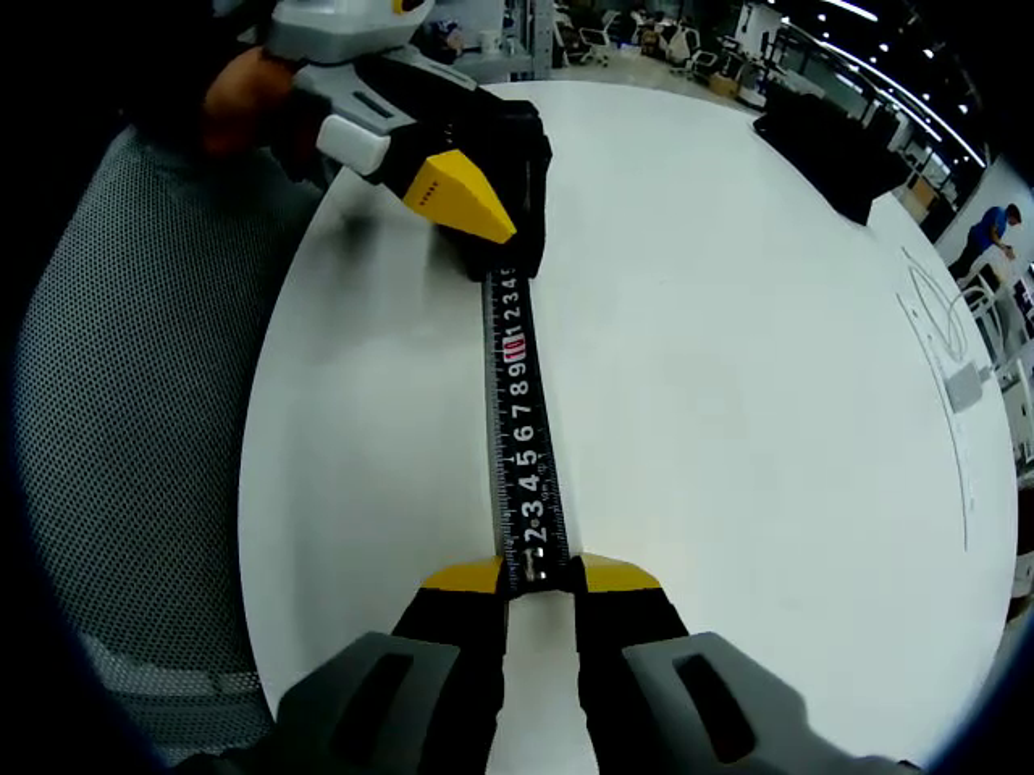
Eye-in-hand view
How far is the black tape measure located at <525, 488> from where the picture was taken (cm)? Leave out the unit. 12.6
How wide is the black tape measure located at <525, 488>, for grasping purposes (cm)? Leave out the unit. 2.3
